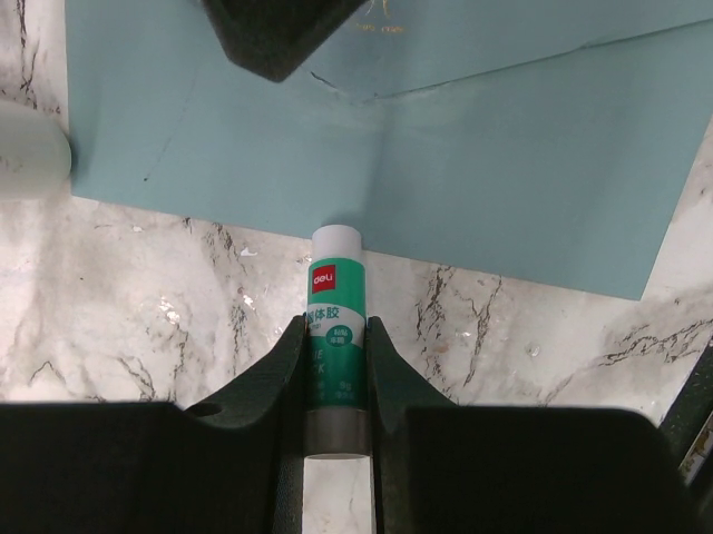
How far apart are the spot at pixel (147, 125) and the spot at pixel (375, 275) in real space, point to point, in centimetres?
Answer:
Straight line: 10.2 cm.
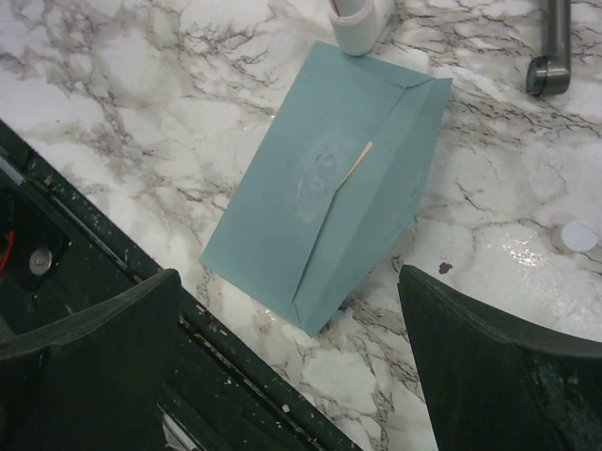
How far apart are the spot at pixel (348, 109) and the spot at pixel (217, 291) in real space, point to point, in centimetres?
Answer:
Straight line: 18.8 cm.
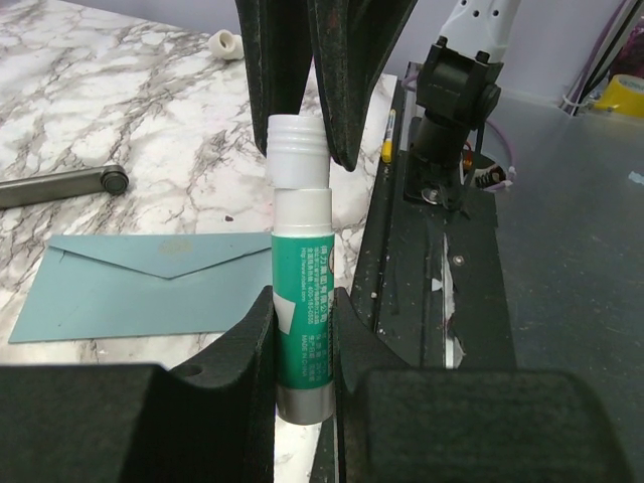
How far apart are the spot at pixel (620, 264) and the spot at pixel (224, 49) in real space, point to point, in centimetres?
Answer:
Straight line: 62.4 cm.
